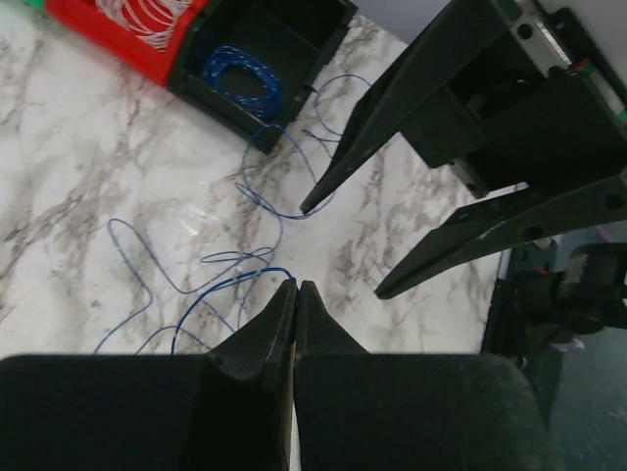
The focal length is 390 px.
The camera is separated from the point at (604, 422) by 52 centimeters.
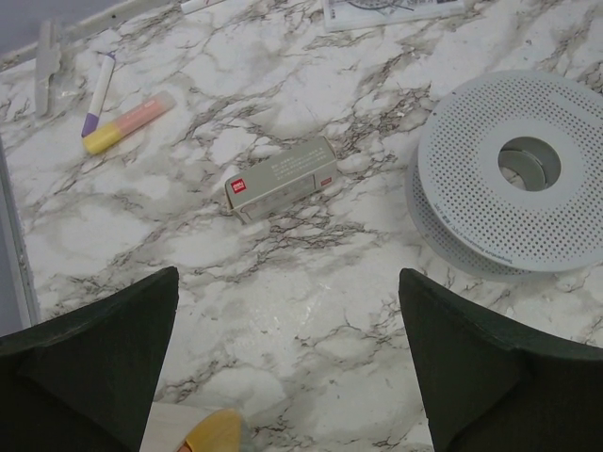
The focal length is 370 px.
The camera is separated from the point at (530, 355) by 6 centimeters.
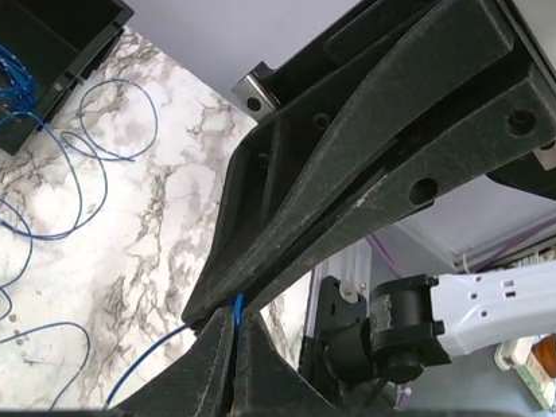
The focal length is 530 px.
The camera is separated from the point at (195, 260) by 52 centimeters.
